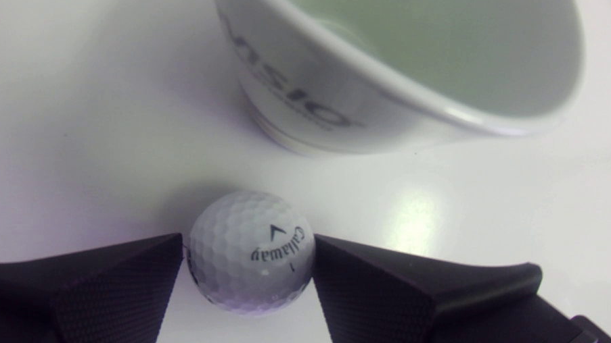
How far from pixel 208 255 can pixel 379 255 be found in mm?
54

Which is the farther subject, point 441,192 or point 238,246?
point 441,192

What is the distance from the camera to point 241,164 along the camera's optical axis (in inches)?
4.88

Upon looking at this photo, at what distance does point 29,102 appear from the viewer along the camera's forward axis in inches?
4.15

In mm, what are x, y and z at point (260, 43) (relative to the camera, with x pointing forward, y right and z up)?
(37, -5, 16)

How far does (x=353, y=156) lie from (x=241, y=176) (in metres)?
0.05

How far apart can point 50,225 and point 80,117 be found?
5.4cm

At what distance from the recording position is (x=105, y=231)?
0.11 meters

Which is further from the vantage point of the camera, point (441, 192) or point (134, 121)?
point (441, 192)

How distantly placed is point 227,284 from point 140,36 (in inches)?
4.51

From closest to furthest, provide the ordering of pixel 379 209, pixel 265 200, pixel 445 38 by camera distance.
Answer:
1. pixel 445 38
2. pixel 265 200
3. pixel 379 209

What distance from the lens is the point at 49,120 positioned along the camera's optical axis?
10.8 cm

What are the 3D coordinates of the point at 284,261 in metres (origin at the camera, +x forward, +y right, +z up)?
(0.099, -0.006, -0.030)

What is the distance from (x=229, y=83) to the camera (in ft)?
0.41

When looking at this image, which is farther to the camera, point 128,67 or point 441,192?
point 441,192

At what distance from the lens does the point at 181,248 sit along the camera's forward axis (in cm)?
11.5

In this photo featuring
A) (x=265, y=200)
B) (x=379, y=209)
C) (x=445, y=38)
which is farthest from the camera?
(x=379, y=209)

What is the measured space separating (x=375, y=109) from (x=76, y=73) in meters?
0.14

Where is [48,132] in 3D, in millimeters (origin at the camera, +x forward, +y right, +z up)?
(107, -119, 18)

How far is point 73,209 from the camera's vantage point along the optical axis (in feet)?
0.36

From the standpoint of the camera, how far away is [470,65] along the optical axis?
0.08 m

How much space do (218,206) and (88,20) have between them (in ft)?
0.39

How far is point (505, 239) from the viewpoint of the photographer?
0.486ft
